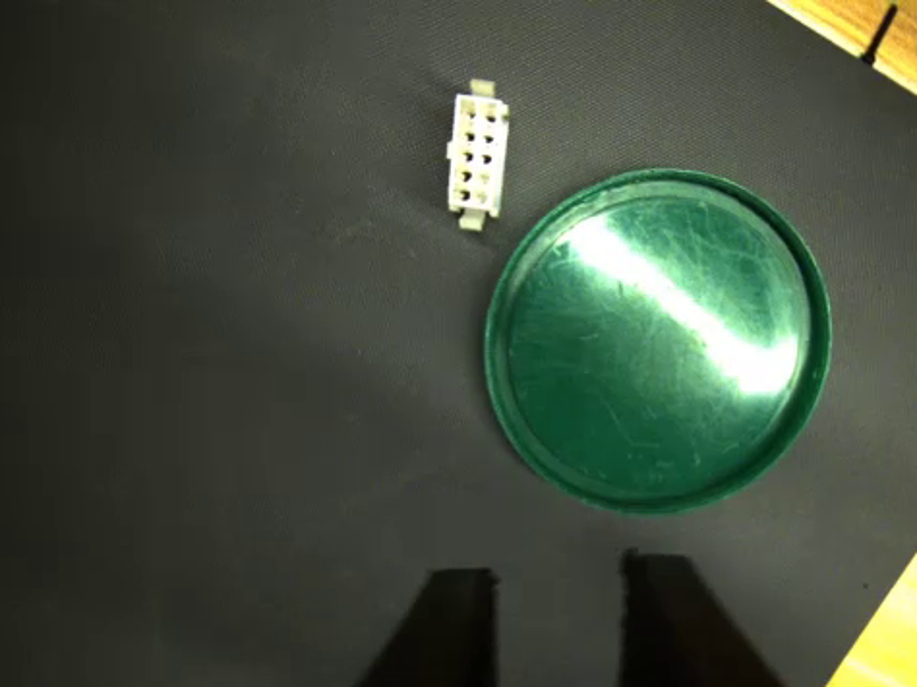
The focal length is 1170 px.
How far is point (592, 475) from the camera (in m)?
0.270
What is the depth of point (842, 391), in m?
0.263
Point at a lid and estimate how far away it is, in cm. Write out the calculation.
Location: (658, 339)
Endpoints: (579, 498), (735, 184)
Span in the image = √((735 − 579)² + (498 − 184)²) = 351 px
Real span ≈ 7.7 cm
Distance from the camera = focal length × real span ÷ span in the image = 1170 × 7.7 ÷ 351 = 25.7 cm
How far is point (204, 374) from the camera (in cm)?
25.6
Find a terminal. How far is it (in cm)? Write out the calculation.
Location: (476, 155)
Endpoints: (468, 231), (484, 83)
Span in the image = √((484 − 468)² + (231 − 83)²) = 149 px
Real span ≈ 3.0 cm
Distance from the camera = focal length × real span ÷ span in the image = 1170 × 3.0 ÷ 149 = 23.6 cm
